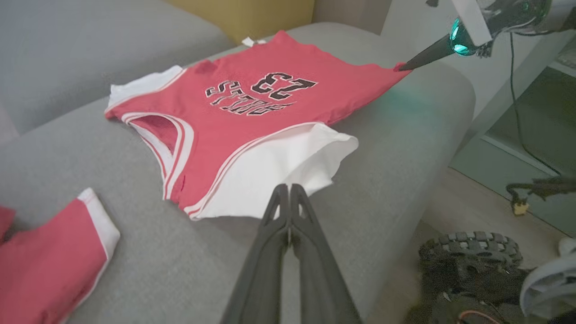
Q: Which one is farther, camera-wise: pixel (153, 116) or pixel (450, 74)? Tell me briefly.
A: Between pixel (153, 116) and pixel (450, 74), the more distant from the lens is pixel (450, 74).
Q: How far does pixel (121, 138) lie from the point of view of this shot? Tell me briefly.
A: The estimated depth of pixel (121, 138) from the camera is 0.290 m.
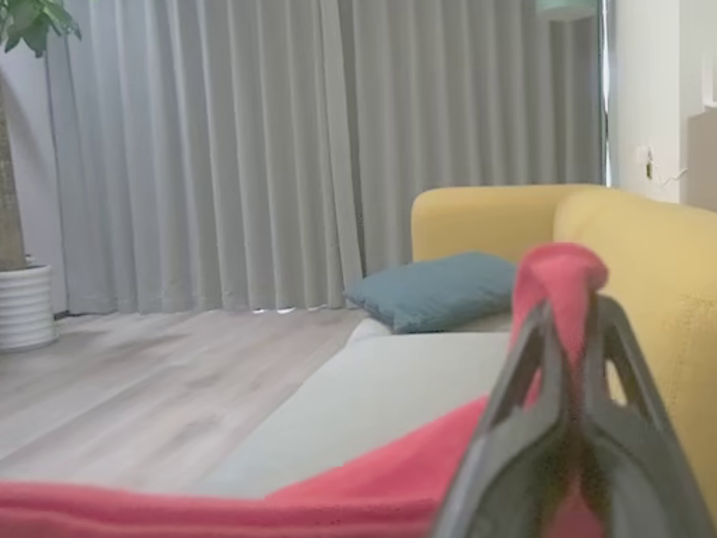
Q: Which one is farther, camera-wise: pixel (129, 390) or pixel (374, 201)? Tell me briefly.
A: Between pixel (129, 390) and pixel (374, 201), the more distant from the lens is pixel (374, 201).
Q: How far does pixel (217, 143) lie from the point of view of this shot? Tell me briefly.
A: The estimated depth of pixel (217, 143) from the camera is 4.101 m.
